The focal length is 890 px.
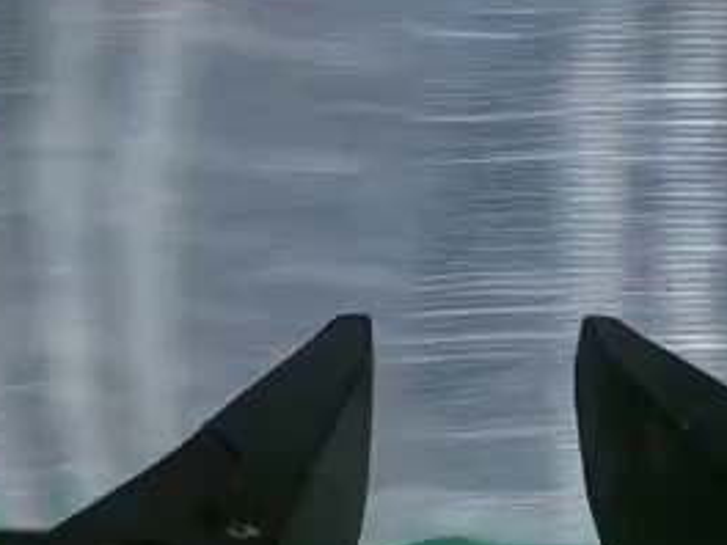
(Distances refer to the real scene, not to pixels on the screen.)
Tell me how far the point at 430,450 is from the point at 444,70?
0.084 meters

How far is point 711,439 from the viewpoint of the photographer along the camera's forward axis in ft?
0.244

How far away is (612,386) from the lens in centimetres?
9.0

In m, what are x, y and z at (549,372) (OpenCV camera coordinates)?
(0.041, 0.022, 0.199)

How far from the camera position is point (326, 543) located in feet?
0.254

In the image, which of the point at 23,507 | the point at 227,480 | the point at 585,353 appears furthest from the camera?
the point at 23,507

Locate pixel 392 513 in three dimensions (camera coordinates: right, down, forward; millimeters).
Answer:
(6, 52, 199)

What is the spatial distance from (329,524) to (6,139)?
15.1 cm

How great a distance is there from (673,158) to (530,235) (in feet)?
0.122

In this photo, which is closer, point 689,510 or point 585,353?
point 689,510

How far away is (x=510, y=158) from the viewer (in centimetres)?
19.9

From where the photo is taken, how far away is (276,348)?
0.198 meters

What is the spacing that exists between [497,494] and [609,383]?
0.114 meters

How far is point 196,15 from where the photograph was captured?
19.8 centimetres

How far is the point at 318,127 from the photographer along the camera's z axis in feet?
0.650

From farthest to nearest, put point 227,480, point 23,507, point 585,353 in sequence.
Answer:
point 23,507 → point 585,353 → point 227,480

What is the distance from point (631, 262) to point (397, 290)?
2.07 inches

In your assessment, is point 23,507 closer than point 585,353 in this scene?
No

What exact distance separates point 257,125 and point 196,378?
5.8 cm

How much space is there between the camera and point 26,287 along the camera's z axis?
0.649ft

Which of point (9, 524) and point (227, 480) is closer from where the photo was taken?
point (227, 480)

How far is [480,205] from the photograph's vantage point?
0.651 ft

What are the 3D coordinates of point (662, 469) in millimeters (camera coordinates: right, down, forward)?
(26, 17, 80)
